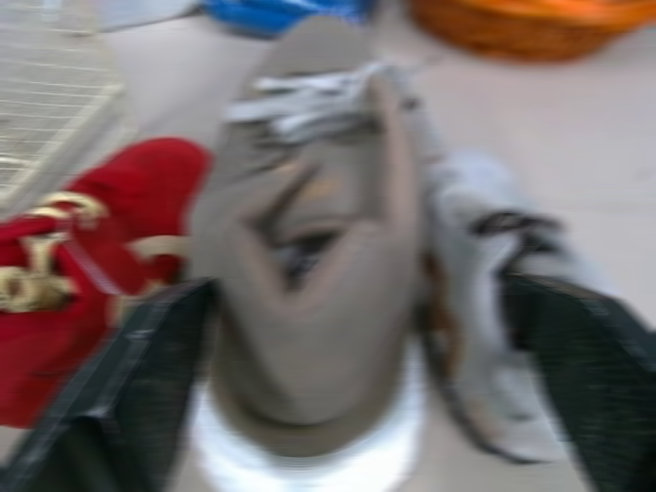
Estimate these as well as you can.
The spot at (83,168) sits 26 cm from the camera.
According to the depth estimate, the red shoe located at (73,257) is 15 cm from the camera.
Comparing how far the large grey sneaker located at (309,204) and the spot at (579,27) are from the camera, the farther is the spot at (579,27).
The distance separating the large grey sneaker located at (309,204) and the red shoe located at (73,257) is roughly 10 cm.
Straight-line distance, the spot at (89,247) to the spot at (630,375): 18 cm.
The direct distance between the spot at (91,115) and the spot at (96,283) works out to 17 cm.
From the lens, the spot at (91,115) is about 26 cm away.
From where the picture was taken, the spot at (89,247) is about 16 cm away.
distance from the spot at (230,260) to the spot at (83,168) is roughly 22 cm
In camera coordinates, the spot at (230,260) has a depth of 9 cm.
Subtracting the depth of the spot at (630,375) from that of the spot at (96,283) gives 9 cm.
